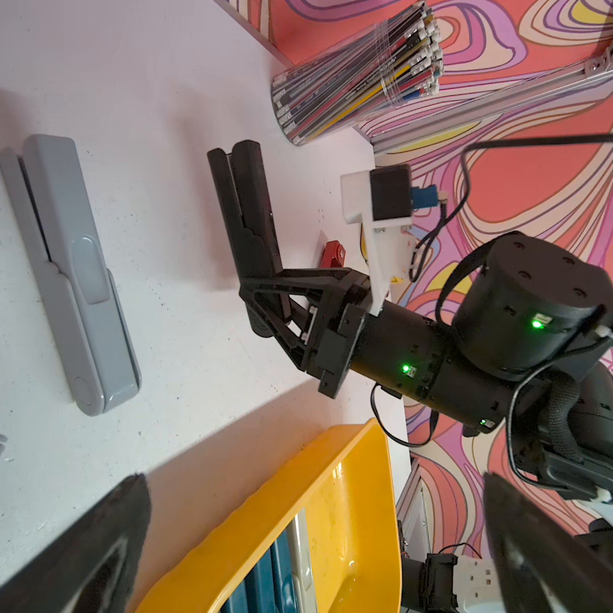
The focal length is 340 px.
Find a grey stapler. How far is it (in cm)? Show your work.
Position in the image: (45, 180)
Endpoints: (37, 283), (104, 262)
Apparent span = √((104 - 37)² + (283 - 262)²) = 70 px
True span ≈ 3.7 cm
Distance from the camera = focal length × true span / apparent span = 340 × 3.7 / 70 = 18.0 cm
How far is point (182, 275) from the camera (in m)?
0.276
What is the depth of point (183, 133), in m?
0.292
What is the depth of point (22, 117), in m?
0.192
